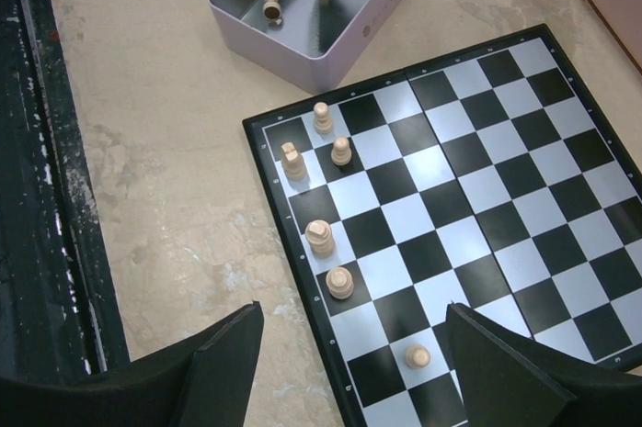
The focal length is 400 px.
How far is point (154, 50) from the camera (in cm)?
36.4
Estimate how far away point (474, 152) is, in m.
0.319
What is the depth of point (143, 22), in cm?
37.3
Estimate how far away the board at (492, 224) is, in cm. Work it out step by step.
True size ≈ 28.2 cm
Edge pixels: (299, 291), (641, 174)
Size in pixels = √((641 - 299)² + (291 - 174)²) = 361 px
Depth = focal length · true size / size in pixels = 400 · 28.2 / 361 = 31.2 cm
